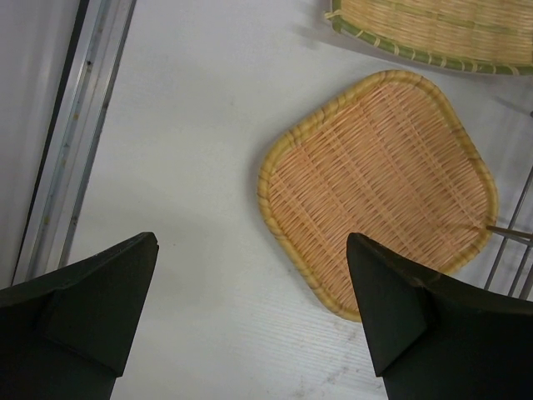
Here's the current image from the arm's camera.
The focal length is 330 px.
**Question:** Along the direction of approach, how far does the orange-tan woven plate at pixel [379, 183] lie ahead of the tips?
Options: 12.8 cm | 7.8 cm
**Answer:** 12.8 cm

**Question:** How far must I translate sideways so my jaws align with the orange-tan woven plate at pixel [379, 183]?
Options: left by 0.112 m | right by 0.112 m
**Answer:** right by 0.112 m

